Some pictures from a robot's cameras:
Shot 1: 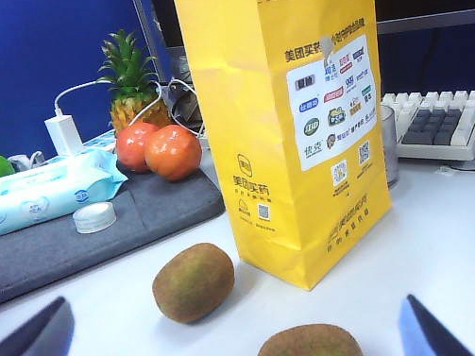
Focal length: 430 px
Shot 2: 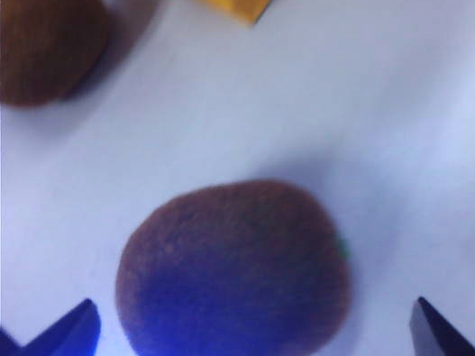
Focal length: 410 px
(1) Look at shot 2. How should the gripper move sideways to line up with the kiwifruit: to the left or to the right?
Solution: Left.
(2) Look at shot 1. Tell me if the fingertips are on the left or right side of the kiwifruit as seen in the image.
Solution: Left.
